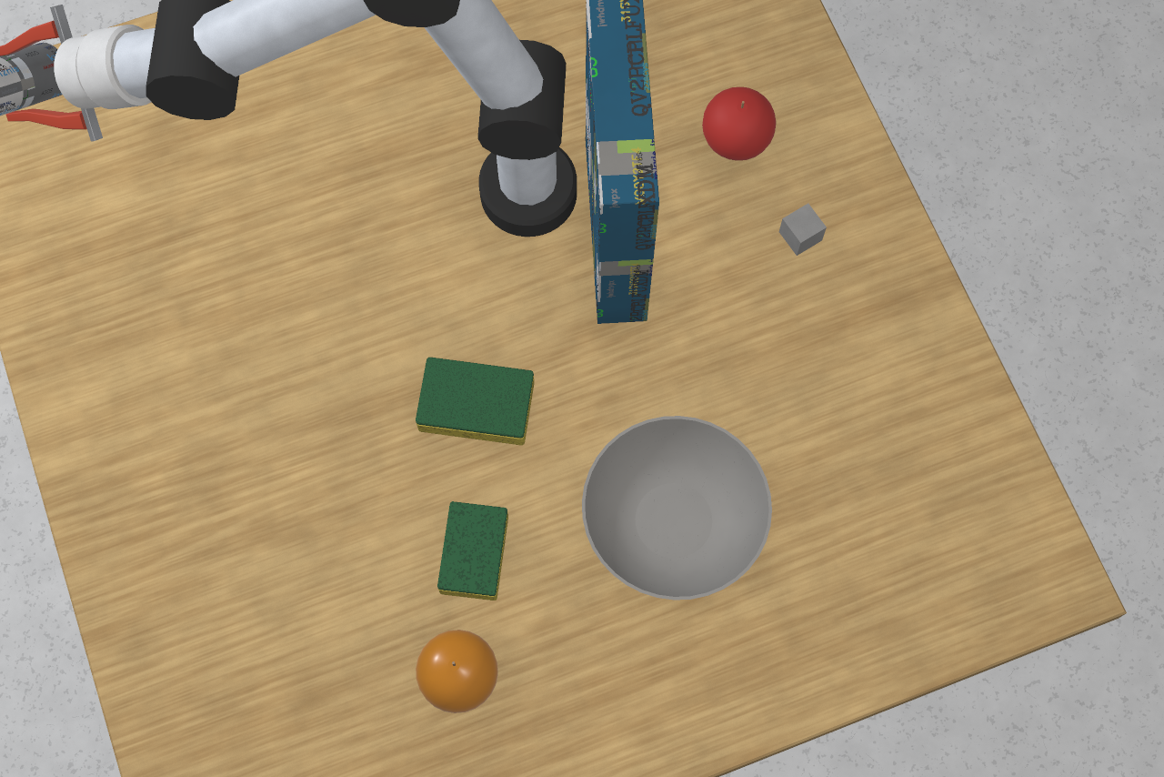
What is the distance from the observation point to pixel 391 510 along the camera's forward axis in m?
1.583

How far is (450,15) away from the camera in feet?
4.275

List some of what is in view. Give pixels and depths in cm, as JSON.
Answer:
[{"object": "block", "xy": [802, 229], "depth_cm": 164.7}, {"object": "box", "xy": [620, 159], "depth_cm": 140.0}]

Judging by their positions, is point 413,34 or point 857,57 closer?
point 413,34

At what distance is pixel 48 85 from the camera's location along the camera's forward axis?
5.092ft

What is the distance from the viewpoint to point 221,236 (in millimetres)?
1679

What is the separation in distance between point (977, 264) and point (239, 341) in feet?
4.112

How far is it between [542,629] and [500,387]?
238mm

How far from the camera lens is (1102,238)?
2470mm

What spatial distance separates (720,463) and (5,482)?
1.234 metres

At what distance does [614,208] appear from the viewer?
1395 millimetres

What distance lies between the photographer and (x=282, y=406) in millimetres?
1618

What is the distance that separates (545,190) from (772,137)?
9.64 inches

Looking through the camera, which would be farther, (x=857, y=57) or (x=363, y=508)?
(x=857, y=57)

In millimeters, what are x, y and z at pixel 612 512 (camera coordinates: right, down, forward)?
(29, 120, 1567)

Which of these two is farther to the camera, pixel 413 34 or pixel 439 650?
pixel 413 34

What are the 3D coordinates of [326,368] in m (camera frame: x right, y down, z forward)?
(-0.257, -0.021, 1.632)

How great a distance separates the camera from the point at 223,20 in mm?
1361
